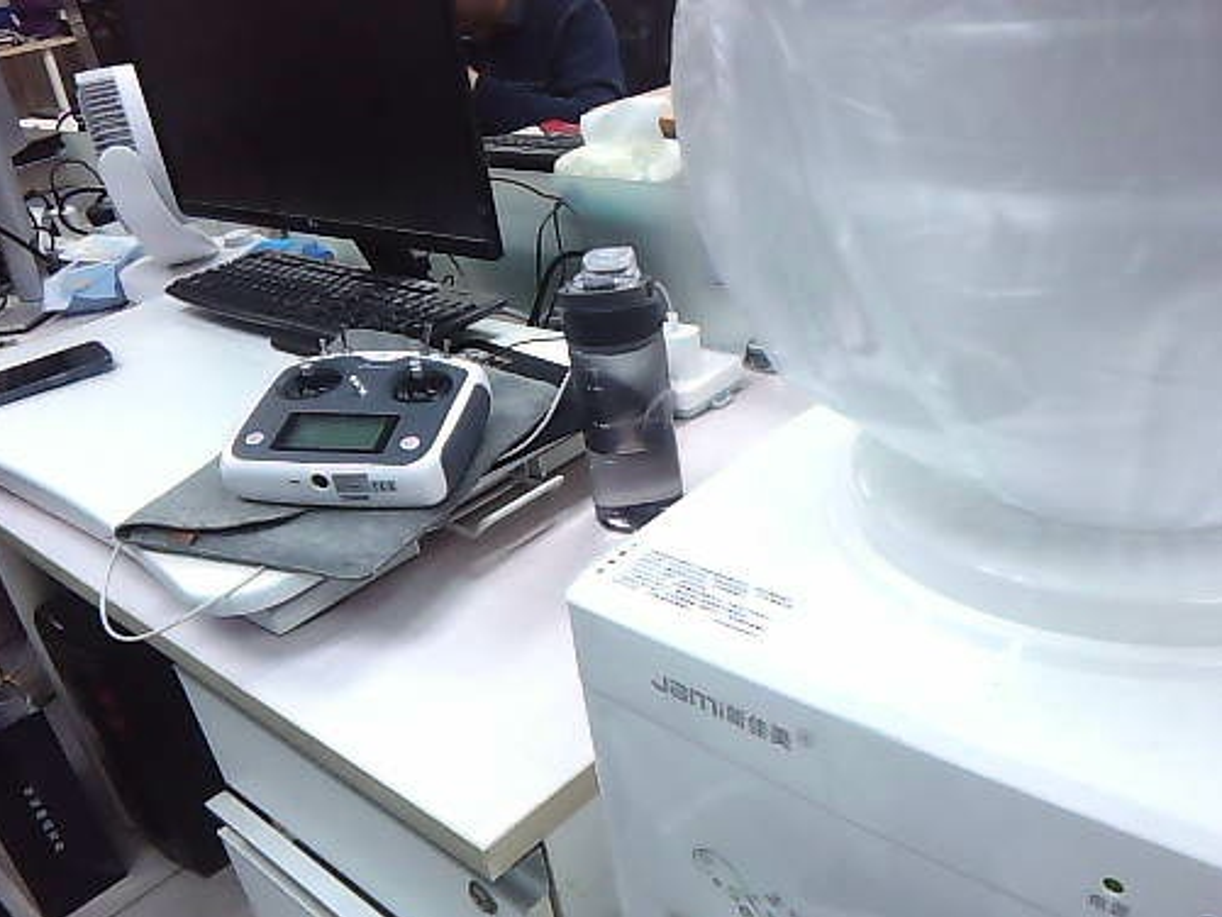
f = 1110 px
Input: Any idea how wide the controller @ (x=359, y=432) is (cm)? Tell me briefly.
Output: The controller @ (x=359, y=432) has a width of 17.3 cm.
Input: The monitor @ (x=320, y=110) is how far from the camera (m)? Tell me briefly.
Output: Relative to the camera, the monitor @ (x=320, y=110) sits at a depth of 1.059 m.
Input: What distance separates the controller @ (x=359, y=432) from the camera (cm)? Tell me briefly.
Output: The estimated depth of the controller @ (x=359, y=432) from the camera is 78.7 cm.
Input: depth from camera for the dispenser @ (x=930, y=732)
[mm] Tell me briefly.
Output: The dispenser @ (x=930, y=732) appears at a camera distance of 318 mm.
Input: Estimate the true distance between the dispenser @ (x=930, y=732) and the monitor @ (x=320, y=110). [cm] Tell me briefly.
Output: The dispenser @ (x=930, y=732) and the monitor @ (x=320, y=110) are 96.6 cm apart.
